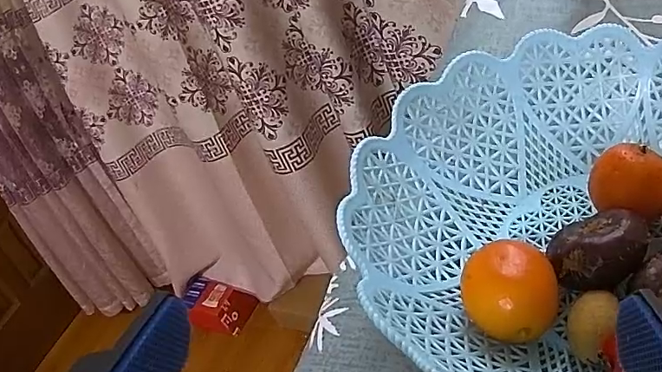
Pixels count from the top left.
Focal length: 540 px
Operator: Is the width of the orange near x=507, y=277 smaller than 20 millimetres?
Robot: Nope
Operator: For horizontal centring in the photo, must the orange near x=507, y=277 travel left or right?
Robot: Left
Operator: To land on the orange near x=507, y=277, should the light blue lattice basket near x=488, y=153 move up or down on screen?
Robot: Down
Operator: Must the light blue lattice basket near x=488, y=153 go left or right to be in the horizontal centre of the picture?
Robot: Left
